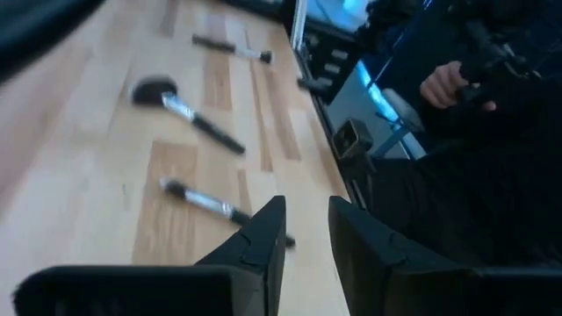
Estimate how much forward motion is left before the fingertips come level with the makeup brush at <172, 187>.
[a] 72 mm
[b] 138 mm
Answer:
b
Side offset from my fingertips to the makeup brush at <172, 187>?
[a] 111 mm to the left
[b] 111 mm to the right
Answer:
a
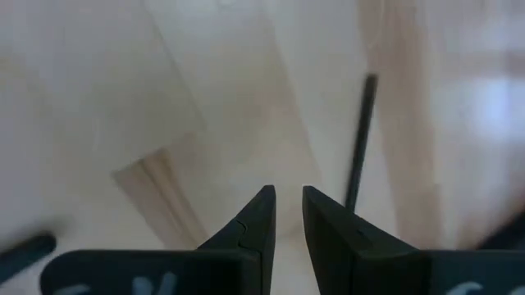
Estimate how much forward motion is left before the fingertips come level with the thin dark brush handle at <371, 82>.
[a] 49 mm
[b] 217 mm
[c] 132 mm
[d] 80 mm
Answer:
a
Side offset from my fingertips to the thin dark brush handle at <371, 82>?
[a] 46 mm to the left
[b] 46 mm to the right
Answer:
b
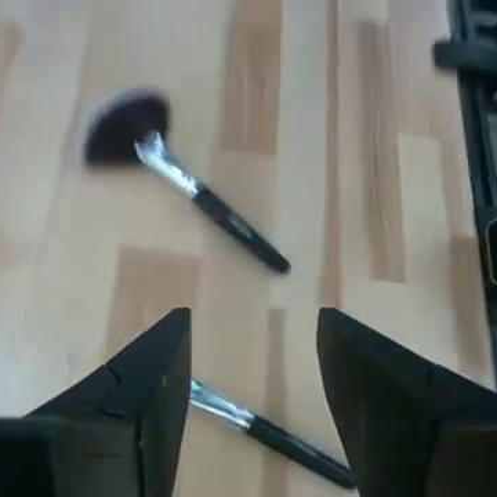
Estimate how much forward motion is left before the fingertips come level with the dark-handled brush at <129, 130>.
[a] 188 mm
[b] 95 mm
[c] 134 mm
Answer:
a
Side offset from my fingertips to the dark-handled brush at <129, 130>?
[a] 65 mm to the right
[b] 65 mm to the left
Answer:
b
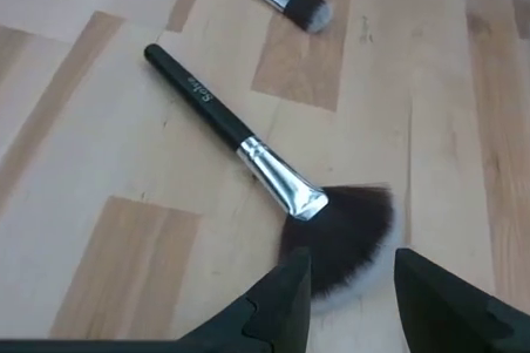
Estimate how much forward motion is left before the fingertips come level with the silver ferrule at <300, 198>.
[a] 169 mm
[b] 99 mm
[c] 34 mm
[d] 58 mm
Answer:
d
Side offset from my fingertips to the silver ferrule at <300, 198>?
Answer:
18 mm to the left.
